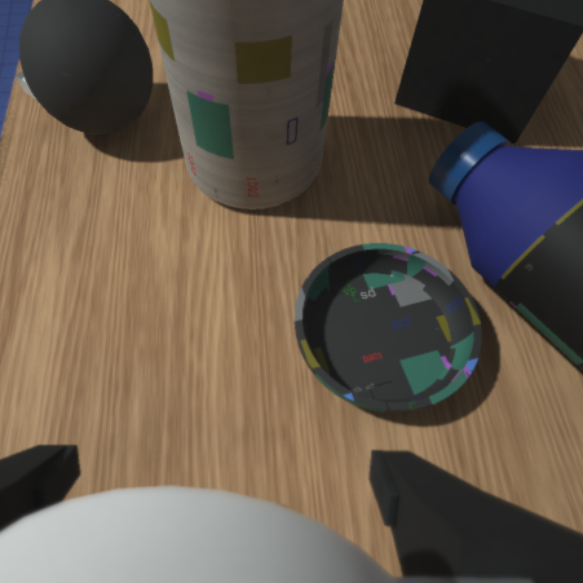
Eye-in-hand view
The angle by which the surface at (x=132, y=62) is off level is 69°.
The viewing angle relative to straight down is 30°.
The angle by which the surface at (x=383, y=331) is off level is 0°.
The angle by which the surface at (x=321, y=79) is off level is 89°.
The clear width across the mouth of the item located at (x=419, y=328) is 0.06 m.
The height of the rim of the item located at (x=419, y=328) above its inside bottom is 0.01 m.
